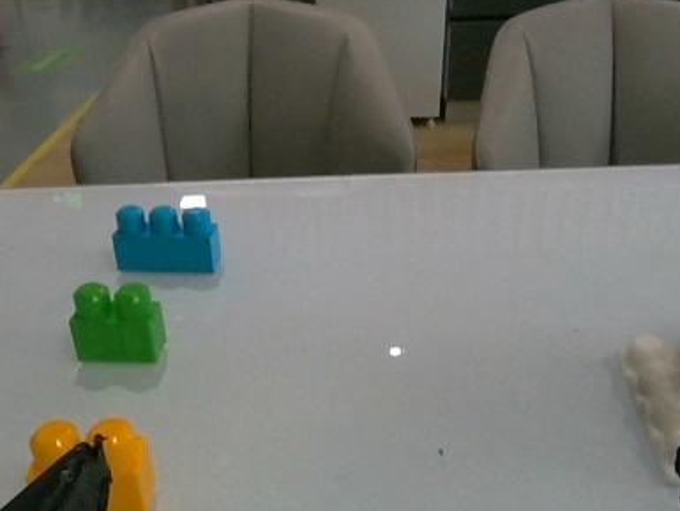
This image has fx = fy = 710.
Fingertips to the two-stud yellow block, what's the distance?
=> Approx. 0.322 m
